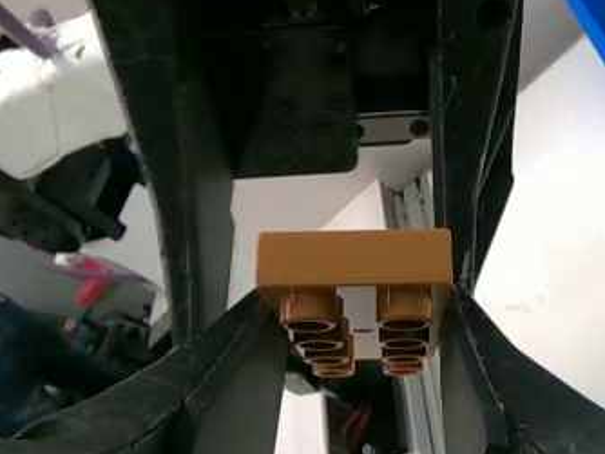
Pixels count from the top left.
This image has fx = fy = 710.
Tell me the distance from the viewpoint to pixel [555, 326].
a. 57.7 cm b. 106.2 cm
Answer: a. 57.7 cm
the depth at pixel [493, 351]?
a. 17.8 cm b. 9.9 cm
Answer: b. 9.9 cm
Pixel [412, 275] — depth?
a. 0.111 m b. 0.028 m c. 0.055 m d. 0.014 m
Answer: a. 0.111 m
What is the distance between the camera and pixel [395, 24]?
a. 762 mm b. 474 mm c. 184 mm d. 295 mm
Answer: c. 184 mm
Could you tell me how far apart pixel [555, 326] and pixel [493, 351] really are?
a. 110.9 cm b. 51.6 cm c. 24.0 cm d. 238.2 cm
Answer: b. 51.6 cm
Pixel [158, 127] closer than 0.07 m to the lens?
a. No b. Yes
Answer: a. No
